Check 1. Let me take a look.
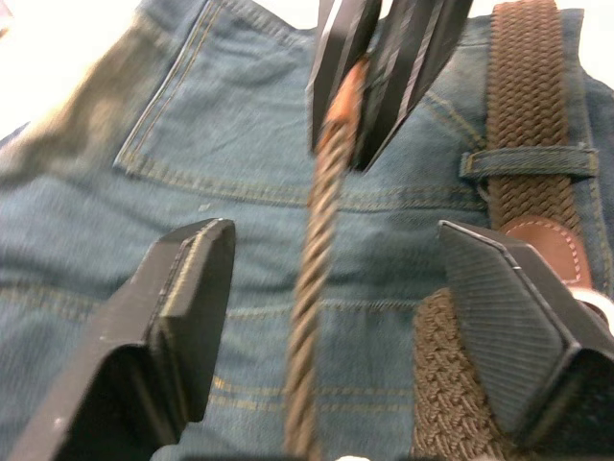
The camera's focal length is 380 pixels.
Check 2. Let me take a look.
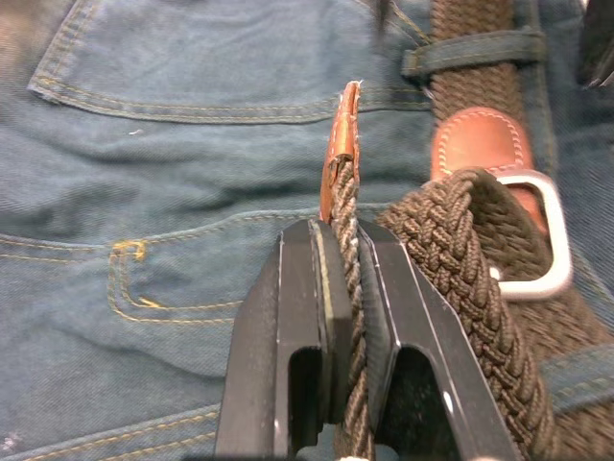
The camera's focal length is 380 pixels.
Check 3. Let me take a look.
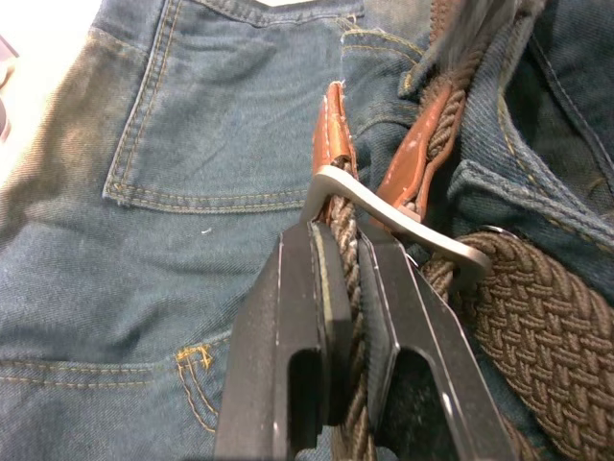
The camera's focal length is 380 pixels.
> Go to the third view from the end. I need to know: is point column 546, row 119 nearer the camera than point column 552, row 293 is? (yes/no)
no
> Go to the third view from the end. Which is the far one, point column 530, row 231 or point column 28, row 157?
point column 28, row 157
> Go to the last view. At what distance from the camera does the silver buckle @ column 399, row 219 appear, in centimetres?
approx. 8.2 cm
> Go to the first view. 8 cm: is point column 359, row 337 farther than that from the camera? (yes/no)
yes
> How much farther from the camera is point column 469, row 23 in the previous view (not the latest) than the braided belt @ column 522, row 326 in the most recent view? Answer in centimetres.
6.7 cm
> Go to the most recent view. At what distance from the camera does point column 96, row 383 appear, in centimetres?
approx. 14.9 cm
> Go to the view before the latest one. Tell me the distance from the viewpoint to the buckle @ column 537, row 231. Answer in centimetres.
approx. 10.5 cm
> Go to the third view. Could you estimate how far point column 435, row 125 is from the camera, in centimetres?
approx. 10.0 cm
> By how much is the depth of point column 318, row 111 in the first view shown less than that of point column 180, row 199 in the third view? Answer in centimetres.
9.1 cm
